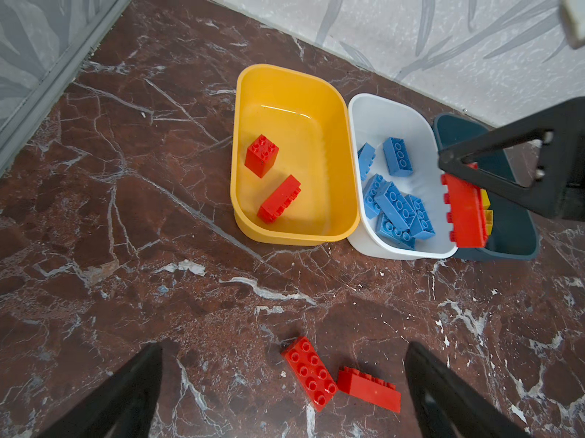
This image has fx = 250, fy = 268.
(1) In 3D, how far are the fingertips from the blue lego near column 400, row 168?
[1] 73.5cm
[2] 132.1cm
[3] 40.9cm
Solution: [3]
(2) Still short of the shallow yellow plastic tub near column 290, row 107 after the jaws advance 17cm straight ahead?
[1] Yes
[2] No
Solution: [1]
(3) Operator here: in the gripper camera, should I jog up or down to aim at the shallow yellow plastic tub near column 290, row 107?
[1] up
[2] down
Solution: [1]
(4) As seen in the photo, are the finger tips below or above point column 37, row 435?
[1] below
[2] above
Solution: [2]
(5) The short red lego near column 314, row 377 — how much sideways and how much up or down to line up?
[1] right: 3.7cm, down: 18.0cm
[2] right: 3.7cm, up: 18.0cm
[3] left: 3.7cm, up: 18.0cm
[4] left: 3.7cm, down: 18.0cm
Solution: [1]
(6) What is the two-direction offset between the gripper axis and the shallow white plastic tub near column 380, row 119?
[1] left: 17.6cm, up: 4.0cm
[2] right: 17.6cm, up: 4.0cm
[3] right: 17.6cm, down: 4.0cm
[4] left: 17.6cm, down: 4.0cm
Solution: [2]
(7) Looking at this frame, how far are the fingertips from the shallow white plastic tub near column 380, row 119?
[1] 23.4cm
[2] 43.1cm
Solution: [2]
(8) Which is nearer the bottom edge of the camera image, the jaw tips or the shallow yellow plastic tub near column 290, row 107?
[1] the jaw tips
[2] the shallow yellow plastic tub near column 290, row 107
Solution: [1]
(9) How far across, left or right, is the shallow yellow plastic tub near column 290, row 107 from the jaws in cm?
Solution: Right: 1.8cm
